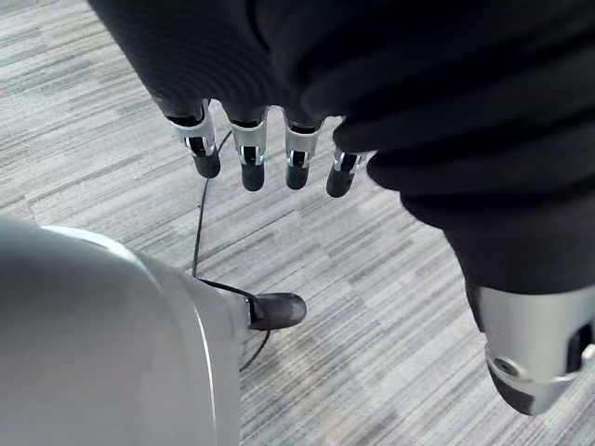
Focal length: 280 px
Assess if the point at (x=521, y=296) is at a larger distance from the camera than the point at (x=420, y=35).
Yes
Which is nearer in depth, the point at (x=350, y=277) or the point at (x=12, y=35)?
The point at (x=350, y=277)
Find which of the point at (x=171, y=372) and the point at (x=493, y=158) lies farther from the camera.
The point at (x=171, y=372)
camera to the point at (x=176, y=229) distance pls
23.1 in
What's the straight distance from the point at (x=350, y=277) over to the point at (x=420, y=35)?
21.3 in
